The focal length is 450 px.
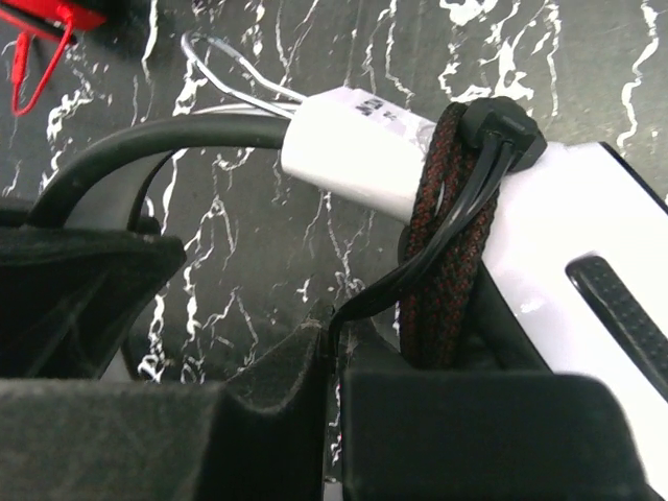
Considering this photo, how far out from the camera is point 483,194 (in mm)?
84

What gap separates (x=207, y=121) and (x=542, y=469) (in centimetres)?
9.3

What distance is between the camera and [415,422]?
0.103 feet

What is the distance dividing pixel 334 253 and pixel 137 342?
20.2cm

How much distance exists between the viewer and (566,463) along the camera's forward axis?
0.029m

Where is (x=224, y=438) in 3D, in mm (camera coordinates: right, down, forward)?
(-9, 16, 38)

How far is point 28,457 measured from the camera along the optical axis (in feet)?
0.102

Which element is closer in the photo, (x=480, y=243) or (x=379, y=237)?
(x=480, y=243)

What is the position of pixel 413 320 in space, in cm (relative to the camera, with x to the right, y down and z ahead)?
(1.7, 1.5, 9.5)

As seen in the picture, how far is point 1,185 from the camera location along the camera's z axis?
0.435m

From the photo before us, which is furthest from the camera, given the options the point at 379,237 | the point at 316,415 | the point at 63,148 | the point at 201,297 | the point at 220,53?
the point at 63,148

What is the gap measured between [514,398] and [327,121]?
71 millimetres

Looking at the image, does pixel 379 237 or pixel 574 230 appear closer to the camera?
pixel 574 230

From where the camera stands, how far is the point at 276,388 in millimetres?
75

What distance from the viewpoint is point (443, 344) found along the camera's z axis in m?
0.092

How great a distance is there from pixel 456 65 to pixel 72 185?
209mm

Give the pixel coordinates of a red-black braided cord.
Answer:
(446, 240)

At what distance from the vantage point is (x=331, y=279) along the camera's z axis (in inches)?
11.89
